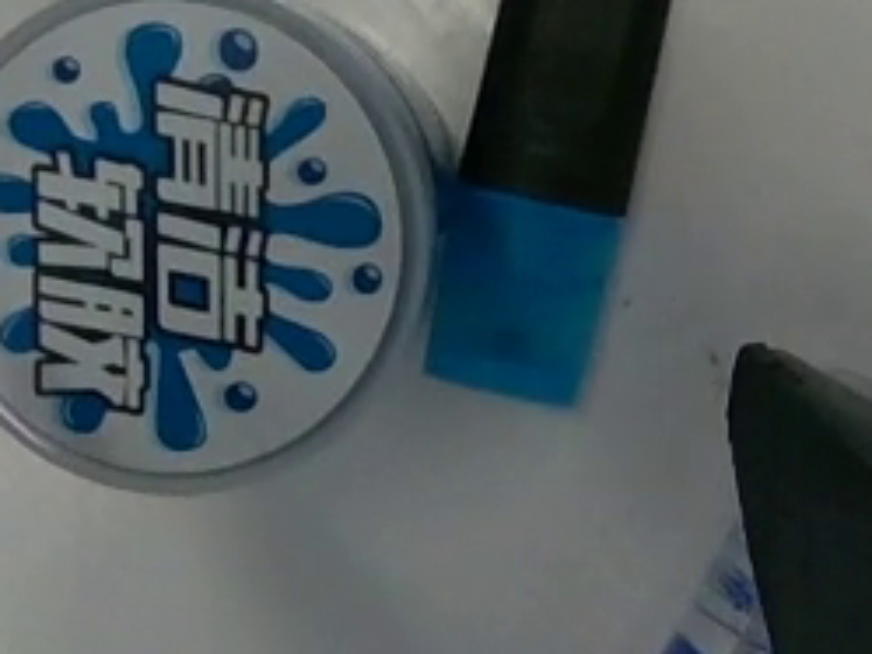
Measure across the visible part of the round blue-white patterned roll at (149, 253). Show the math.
Actual size ≈ 6.3 cm
Edges: (3, 417), (346, 34)
Apparent size = √((346 − 3)² + (417 − 34)²) = 514 px
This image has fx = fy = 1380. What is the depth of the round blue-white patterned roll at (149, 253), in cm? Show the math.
Distance = focal length × actual size / apparent size = 1380 × 6.3 / 514 = 16.9 cm
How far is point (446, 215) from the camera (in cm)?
21.8
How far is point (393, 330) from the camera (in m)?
0.166
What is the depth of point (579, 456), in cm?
23.2
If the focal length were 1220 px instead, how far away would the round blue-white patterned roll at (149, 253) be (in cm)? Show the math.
Distance = focal length × actual size / apparent size = 1220 × 6.3 / 514 = 15.0 cm
